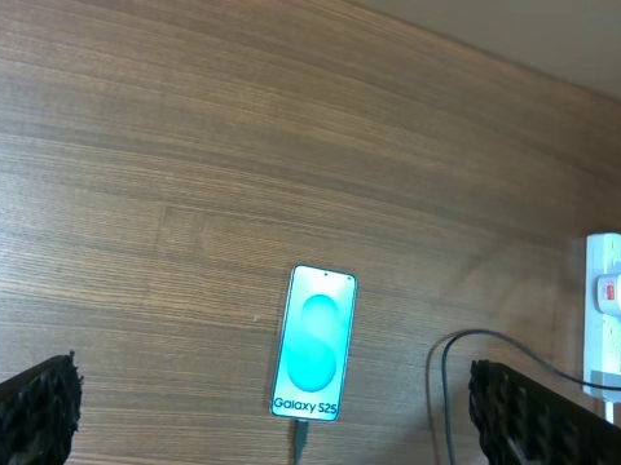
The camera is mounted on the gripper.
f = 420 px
Work out how far the spot at x=126, y=286 is from the camera's viewpoint. In mm, please. Format: JSON Answer: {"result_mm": 368}
Depth of the spot at x=271, y=266 from the viewer, in mm? Format: JSON Answer: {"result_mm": 418}
Can you see whether the spot at x=294, y=163 or the spot at x=397, y=23 is farther from the camera? Format: JSON Answer: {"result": "spot at x=397, y=23"}
How much distance separates the camera from the spot at x=188, y=277, in mm? Format: JSON Answer: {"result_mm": 388}
What's the distance from my viewpoint to the spot at x=607, y=336, in mm? Format: JSON Answer: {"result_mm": 532}
Depth of the spot at x=150, y=368 from the viewer, in mm? Format: JSON Answer: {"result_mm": 365}
